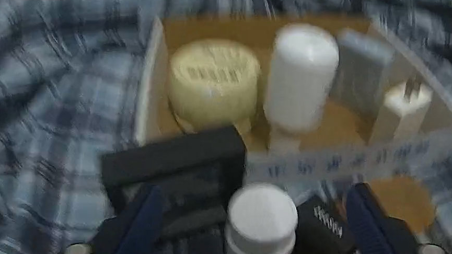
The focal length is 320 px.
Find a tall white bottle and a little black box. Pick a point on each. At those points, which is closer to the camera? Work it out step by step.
Tall white bottle: at (300, 77), depth ≈ 18.2 cm
Little black box: at (325, 234), depth ≈ 15.4 cm
Compare the depths: 15.4 < 18.2
Closer: little black box
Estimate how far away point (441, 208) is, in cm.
20.0
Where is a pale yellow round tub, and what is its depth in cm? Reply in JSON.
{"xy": [214, 77], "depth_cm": 22.6}
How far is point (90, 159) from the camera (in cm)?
21.2
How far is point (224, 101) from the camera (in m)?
0.221
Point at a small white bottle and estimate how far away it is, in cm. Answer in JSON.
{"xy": [261, 234], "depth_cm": 12.4}
